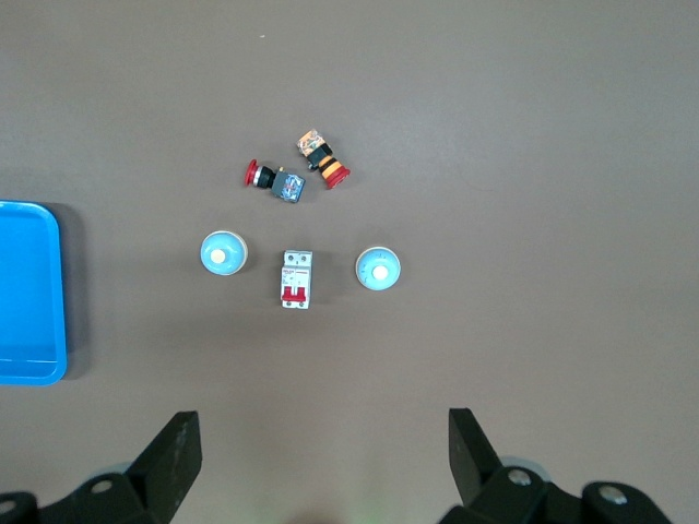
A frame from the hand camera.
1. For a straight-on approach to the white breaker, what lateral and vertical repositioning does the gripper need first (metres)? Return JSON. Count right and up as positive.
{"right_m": -0.059, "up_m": 0.015}
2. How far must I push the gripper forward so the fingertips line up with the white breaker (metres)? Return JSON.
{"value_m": 0.415}
